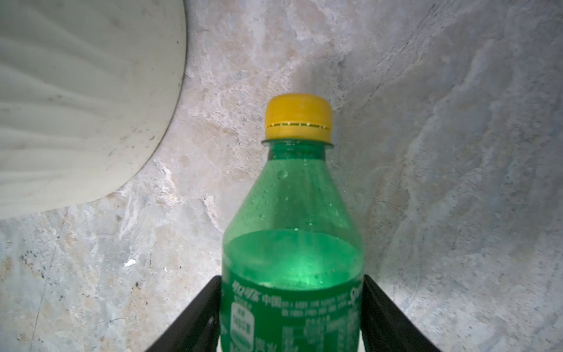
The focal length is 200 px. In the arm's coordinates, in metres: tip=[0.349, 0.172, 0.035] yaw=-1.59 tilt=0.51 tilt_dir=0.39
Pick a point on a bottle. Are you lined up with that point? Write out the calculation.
Bottle: at (278, 296)
Where the gripper would land: (286, 286)
Error right in the picture ≈ 0.005 m (measured parallel to the ground, though from here the point appears left of the landing spot)
Error up in the picture ≈ 0.014 m (measured parallel to the ground, though from here the point appears below the landing spot)
Picture right, in the arm's axes = (cos(yaw), sin(yaw)) = (cos(-1.59), sin(-1.59)) = (-0.019, -1.000)
Picture up, in the arm's axes = (-sin(yaw), cos(yaw)) = (1.000, -0.019)
Move = error right · picture right + error up · picture up = 0.005 · (-0.019, -1.000) + 0.014 · (1.000, -0.019) = (0.014, -0.005) m
Target = tip + move = (0.349, 0.172) + (0.014, -0.005) = (0.363, 0.167) m
Length of the move = √(0.014² + (-0.005)²) = 0.015 m
Lined up (within 0.02 m)? 0.015 < 0.02, so yes
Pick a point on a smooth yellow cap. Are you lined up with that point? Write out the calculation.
Smooth yellow cap: at (298, 114)
Where the gripper would land: (286, 286)
Error right in the picture ≈ 0.008 m
Error up in the picture ≈ 0.072 m
Picture right, in the arm's axes = (cos(yaw), sin(yaw)) = (cos(-1.59), sin(-1.59)) = (-0.019, -1.000)
Picture up, in the arm's axes = (-sin(yaw), cos(yaw)) = (1.000, -0.019)
Move = error right · picture right + error up · picture up = 0.008 · (-0.019, -1.000) + 0.072 · (1.000, -0.019) = (0.072, -0.009) m
Target = tip + move = (0.349, 0.172) + (0.072, -0.009) = (0.421, 0.163) m
Length of the move = √(0.072² + (-0.009)²) = 0.073 m
Lined up (within 0.02 m)? 0.073 ≥ 0.02, so no
